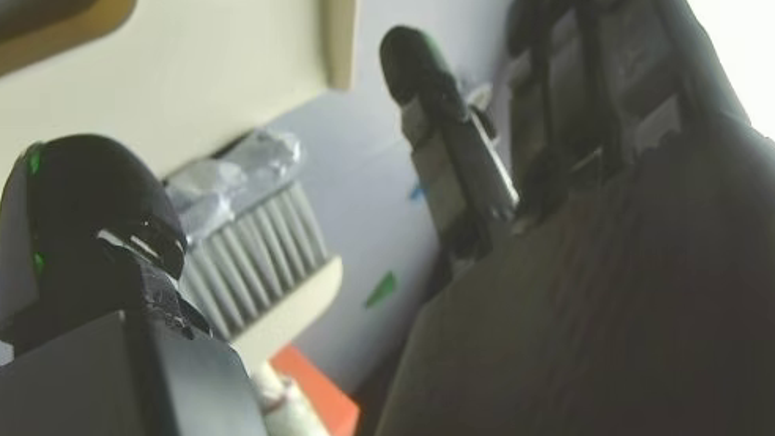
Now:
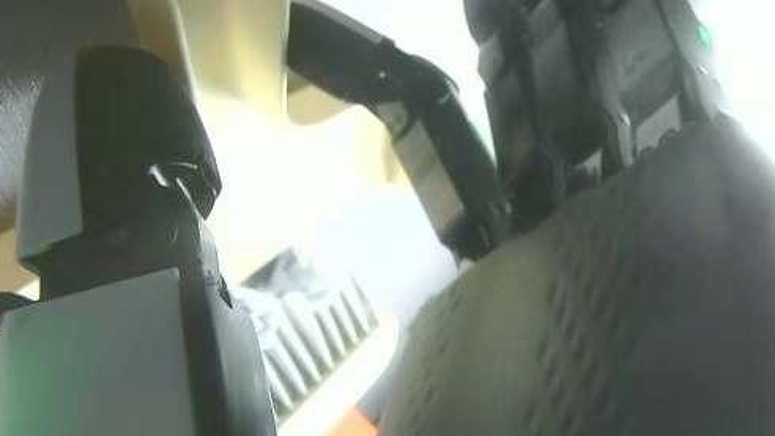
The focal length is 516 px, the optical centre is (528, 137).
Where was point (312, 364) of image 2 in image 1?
[261, 289]
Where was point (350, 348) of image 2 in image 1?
[298, 281]
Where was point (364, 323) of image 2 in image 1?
[312, 260]
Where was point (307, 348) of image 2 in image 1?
[257, 274]
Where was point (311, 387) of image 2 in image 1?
[260, 311]
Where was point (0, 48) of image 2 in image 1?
out of view
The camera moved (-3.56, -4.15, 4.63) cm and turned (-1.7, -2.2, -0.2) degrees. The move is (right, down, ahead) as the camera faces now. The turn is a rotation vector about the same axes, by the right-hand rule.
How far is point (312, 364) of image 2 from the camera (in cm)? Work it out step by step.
Same point in image 1: (261, 289)
Lens distortion: small
Corrected for the turn = (261, 289) rotated by (1.7, 2.2, 0.2) degrees = (287, 269)
Disparity in y = 269 - 364 = -95 px
Pixels from centre = 269 - 137 = 132 px
Depth = (focal length * move down - pixels from centre * move ahead) / disparity = (516 * (-4.15) - 132 * 4.63) / (-95) = (-2141.4 - 611.16) / (-95) = -2752.56 / (-95) = 29.0 cm
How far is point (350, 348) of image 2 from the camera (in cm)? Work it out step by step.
Same point in image 1: (298, 281)
Lens distortion: small
Corrected for the turn = (298, 281) rotated by (1.7, 2.2, 0.2) degrees = (323, 262)
Disparity in y = 262 - 348 = -86 px
Pixels from centre = 262 - 137 = 125 px
Depth = (focal length * move down - pixels from centre * move ahead) / disparity = (516 * (-4.15) - 125 * 4.63) / (-86) = (-2141.4 - 578.75) / (-86) = -2720.15 / (-86) = 31.6 cm
